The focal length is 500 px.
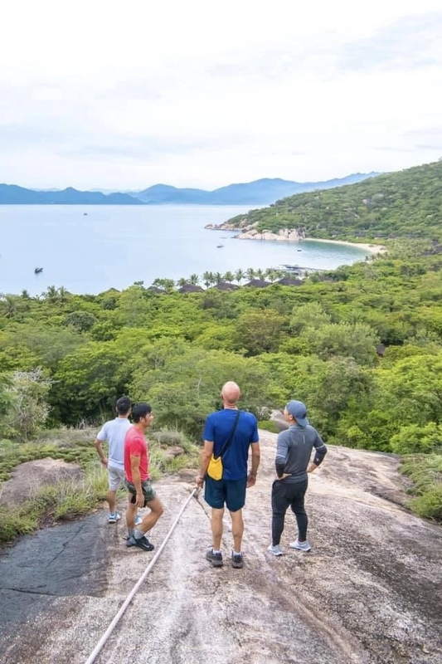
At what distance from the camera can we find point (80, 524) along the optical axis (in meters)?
5.99

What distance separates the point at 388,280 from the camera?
235 feet

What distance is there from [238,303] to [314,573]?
55.6 metres

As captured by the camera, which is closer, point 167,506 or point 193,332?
point 167,506

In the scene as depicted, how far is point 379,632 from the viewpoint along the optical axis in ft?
13.6

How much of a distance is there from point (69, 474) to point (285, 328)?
36393mm

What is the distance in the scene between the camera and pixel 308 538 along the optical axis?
589 cm

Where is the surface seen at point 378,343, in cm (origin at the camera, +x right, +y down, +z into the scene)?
(1301, 92, 4103)

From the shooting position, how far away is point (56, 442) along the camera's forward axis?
980cm

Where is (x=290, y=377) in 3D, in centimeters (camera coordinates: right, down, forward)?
(348, 226, 2484)

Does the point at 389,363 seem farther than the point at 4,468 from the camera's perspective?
Yes

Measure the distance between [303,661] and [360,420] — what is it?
1570 cm

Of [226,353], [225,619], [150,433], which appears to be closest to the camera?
[225,619]

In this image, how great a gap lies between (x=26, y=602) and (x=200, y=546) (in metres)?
1.83

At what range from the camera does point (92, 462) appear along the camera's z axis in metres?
8.19

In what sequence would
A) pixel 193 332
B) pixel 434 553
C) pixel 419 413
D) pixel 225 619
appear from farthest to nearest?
1. pixel 193 332
2. pixel 419 413
3. pixel 434 553
4. pixel 225 619

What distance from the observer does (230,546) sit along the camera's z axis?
18.0ft

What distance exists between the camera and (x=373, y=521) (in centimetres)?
678

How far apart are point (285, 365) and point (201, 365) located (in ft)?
25.0

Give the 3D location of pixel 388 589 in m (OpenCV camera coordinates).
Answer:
(1.63, 2.50, 4.82)

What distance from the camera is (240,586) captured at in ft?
15.1

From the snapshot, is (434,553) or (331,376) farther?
(331,376)

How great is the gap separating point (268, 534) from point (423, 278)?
7222cm
